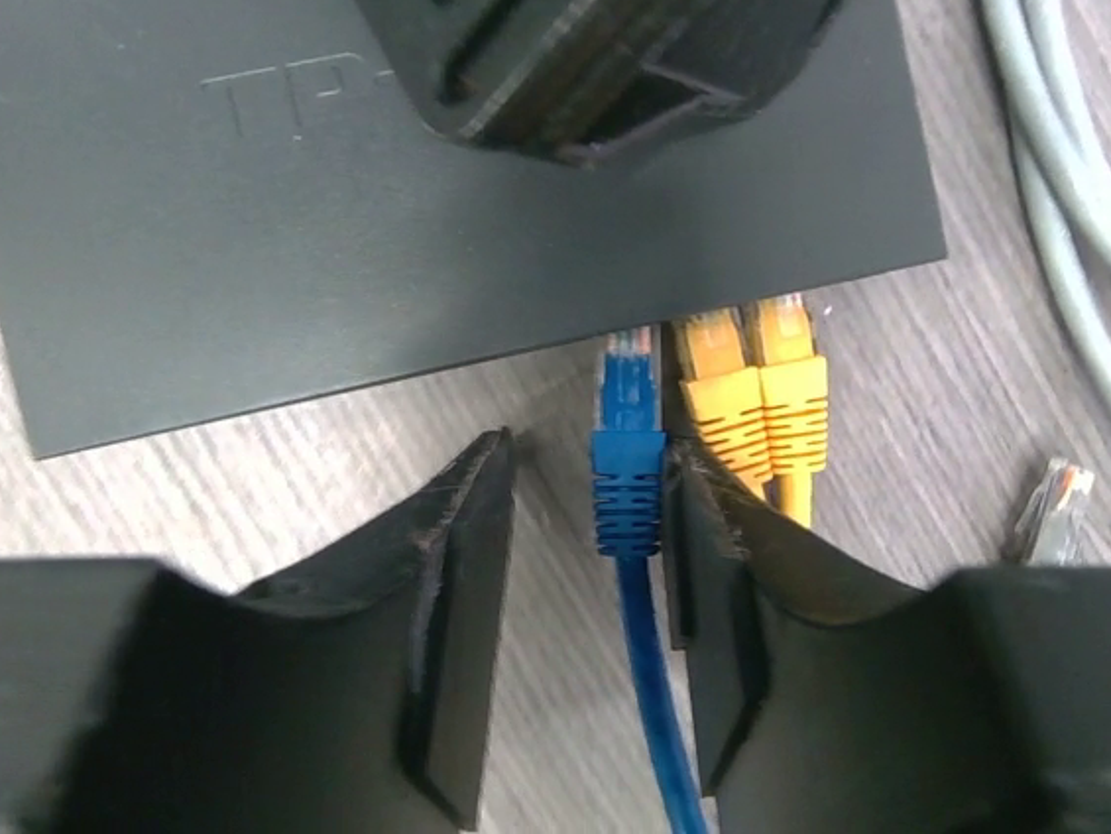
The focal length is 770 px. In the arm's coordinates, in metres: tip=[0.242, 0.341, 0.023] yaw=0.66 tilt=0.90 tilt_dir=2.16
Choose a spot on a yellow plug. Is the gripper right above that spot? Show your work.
Yellow plug: pixel (720, 386)
Spot straight below the gripper: (588, 453)
Error right in the picture ≈ 0.024 m
Error up in the picture ≈ 0.013 m
Picture right, in the arm's axes = (cos(yaw), sin(yaw)) = (cos(0.66), sin(0.66)) = (0.790, 0.613)
Picture up, in the arm's axes = (-sin(yaw), cos(yaw)) = (-0.613, 0.790)
Move = error right × picture right + error up × picture up = 0.024 × (0.790, 0.613) + 0.013 × (-0.613, 0.790) = (0.011, 0.025) m
New position = tip + move = (0.242, 0.341) + (0.011, 0.025) = (0.253, 0.366) m
Distance to move = √(0.011² + 0.025²) = 0.027 m
Lined up (within 0.02 m)? 0.027 ≥ 0.02, so no
